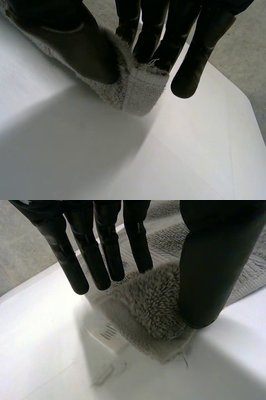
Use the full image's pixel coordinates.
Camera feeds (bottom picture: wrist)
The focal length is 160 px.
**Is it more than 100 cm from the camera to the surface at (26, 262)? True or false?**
false

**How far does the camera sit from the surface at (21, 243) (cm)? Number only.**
52.4

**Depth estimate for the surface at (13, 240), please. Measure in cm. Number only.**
51.3

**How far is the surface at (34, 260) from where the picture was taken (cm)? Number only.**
55.4

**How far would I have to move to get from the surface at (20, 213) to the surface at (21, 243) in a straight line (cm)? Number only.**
8.8

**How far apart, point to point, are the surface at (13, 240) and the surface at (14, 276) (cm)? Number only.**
11.8

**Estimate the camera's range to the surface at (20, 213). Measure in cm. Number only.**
49.7

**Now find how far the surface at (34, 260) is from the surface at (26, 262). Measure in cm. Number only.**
2.6

